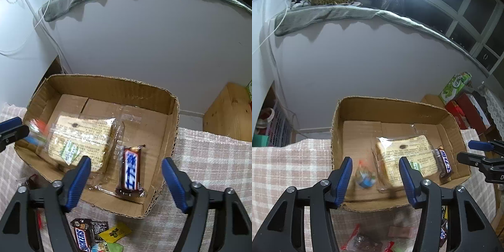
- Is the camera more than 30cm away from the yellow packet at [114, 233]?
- Nope.
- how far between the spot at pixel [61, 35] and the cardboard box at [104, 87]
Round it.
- Approx. 54cm.
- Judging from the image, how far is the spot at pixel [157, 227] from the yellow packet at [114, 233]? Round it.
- Approx. 7cm.
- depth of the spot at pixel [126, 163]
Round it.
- Approx. 17cm.
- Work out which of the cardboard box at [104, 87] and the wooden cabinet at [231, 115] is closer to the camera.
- The cardboard box.
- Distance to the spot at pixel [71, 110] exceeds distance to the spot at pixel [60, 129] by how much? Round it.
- Approx. 5cm.
